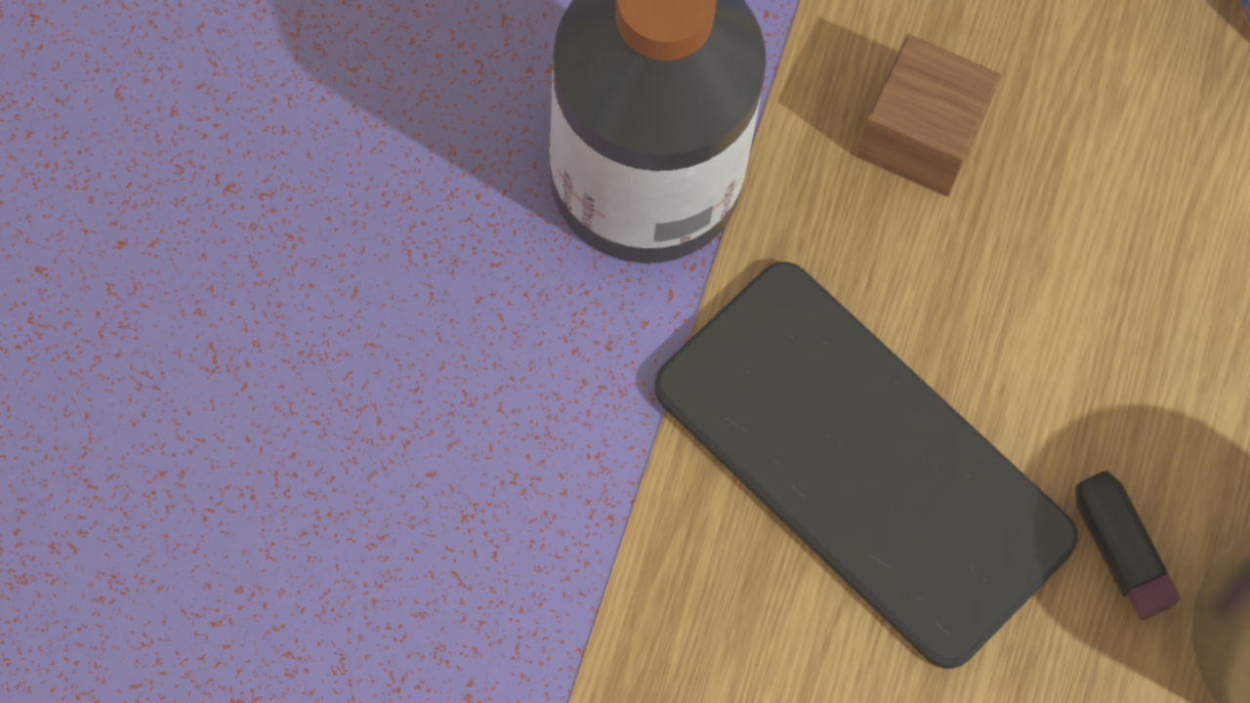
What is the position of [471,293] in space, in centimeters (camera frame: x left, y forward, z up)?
(5.3, 96.5, 2.0)

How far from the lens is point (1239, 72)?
1.003 m

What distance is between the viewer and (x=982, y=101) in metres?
0.957

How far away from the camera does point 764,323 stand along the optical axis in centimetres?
95.6

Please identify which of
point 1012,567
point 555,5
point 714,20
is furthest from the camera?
point 555,5

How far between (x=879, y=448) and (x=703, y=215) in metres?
0.098

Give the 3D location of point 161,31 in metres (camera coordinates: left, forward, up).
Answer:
(0.163, 0.993, 0.113)

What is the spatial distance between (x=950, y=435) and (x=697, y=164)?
0.133m

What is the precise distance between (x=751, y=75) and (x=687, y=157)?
1.29 inches

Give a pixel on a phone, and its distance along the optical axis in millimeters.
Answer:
(866, 464), 941 millimeters

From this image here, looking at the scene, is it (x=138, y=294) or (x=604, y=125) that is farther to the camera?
(x=138, y=294)

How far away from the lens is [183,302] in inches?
37.80

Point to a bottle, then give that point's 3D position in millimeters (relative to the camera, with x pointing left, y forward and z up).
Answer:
[652,121], at (-9, 873, 71)

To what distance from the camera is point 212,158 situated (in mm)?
978

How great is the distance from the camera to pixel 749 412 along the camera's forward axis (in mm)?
945

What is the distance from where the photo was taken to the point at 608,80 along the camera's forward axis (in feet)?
2.859

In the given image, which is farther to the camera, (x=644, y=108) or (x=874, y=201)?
(x=874, y=201)

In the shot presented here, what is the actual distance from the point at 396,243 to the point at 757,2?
157 millimetres

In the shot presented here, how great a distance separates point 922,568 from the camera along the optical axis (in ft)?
3.051
